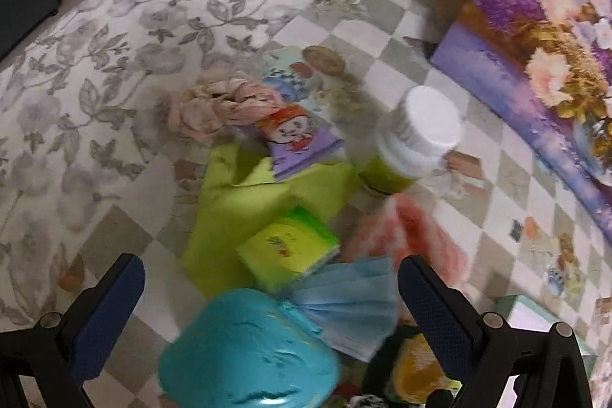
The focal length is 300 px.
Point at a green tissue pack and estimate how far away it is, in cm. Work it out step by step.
Position in the image: (288, 255)
Edges: (251, 273), (325, 225)
Span in pixels = sqrt((325 - 251)^2 + (273 - 225)^2) = 88 px
Physical span ≈ 6.5 cm
Depth = focal length * physical span / span in pixels = 300 * 6.5 / 88 = 22.2 cm
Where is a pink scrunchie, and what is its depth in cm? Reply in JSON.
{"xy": [217, 109], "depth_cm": 25.0}
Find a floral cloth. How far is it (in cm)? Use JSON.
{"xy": [75, 70], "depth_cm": 29.9}
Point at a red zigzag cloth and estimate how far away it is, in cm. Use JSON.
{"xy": [408, 241], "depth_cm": 19.6}
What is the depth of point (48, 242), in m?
0.220
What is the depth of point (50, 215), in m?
0.230
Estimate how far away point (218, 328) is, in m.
0.135
